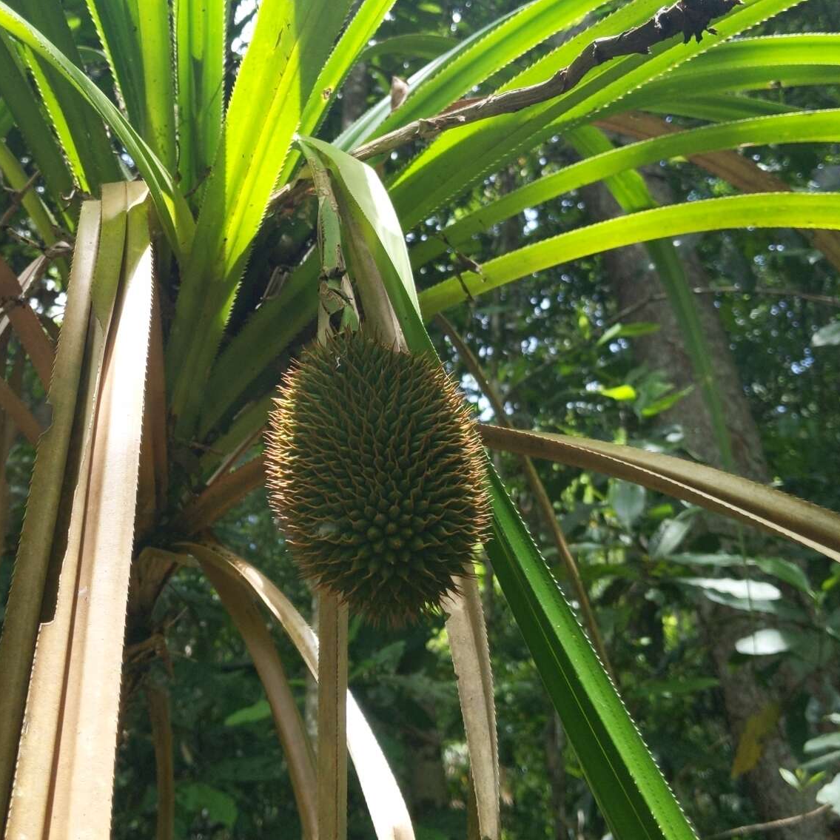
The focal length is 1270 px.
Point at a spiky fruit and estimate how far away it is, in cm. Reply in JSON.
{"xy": [376, 476], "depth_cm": 62.7}
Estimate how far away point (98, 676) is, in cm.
42.8
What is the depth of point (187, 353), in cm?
79.0
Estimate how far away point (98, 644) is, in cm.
43.5
